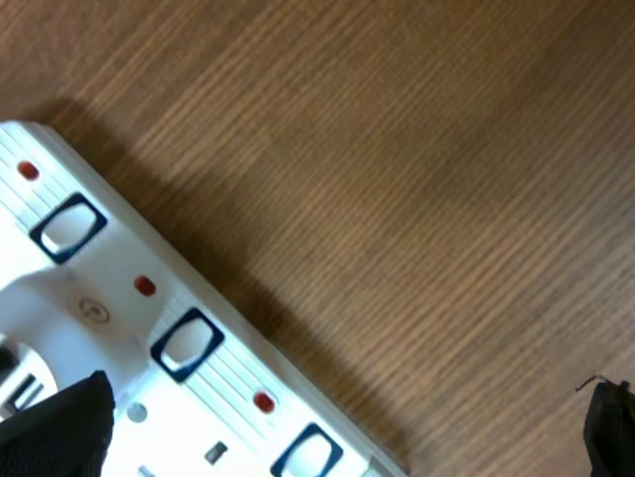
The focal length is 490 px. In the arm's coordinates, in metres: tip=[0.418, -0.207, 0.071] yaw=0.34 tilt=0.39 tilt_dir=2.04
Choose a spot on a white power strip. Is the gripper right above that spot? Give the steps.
White power strip: at (2, 211)
Spot straight below the gripper: (362, 313)
Error right in the picture ≈ -0.115 m
Error up in the picture ≈ 0.034 m
Picture right, in the arm's axes = (cos(yaw), sin(yaw)) = (cos(0.34), sin(0.34)) = (0.943, 0.333)
Picture up, in the arm's axes = (-sin(yaw), cos(yaw)) = (-0.333, 0.943)
Move = error right · picture right + error up · picture up = -0.115 · (0.943, 0.333) + 0.034 · (-0.333, 0.943) = (-0.120, -0.006) m
Target = tip + move = (0.418, -0.207) + (-0.120, -0.006) = (0.298, -0.213) m
Length of the move = √((-0.120)² + (-0.006)²) = 0.120 m
Lined up (within 0.02 m)? 0.120 ≥ 0.02, so no
